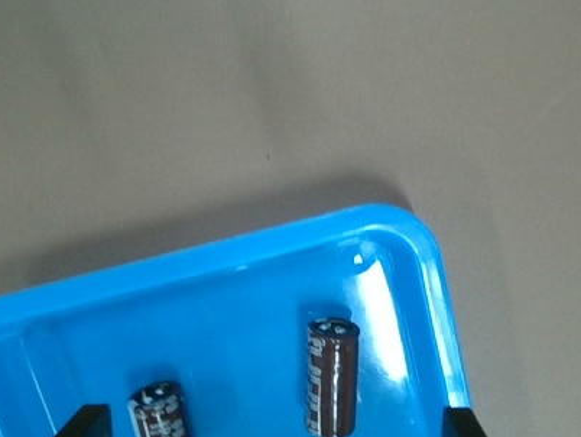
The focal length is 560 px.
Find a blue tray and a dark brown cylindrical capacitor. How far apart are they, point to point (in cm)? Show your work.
Blue tray: pixel (213, 316), depth ≈ 32.3 cm
Dark brown cylindrical capacitor: pixel (331, 334), depth ≈ 30.1 cm
Difference across the image ≈ 6.8 cm
Depth difference = 32.3 − 30.1 = 2.2 cm
Straight-line distance = √(difference across the image² + depth difference²) = √(6.8² + 2.2²) = 7.1 cm
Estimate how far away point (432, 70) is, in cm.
30.6
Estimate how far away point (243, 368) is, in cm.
33.1
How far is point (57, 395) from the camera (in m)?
0.327
